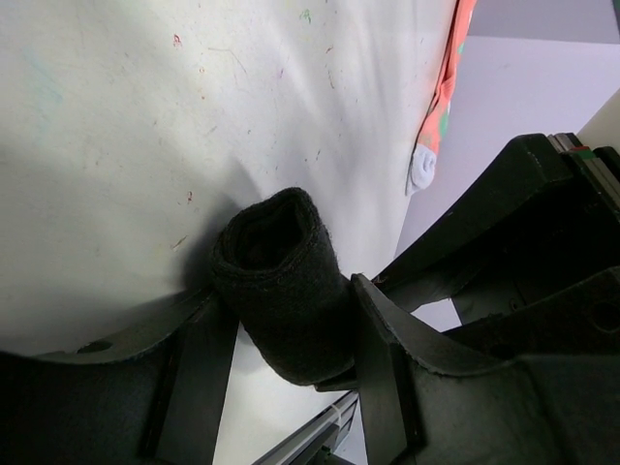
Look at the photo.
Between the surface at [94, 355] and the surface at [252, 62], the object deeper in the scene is the surface at [252, 62].
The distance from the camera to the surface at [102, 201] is 0.09 m.
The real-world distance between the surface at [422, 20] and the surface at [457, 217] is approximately 0.33 m.
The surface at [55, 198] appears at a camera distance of 0.08 m.
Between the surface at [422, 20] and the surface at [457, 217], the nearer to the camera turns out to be the surface at [457, 217].
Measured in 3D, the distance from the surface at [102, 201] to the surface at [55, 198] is 0.01 m.
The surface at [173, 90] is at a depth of 0.10 m.
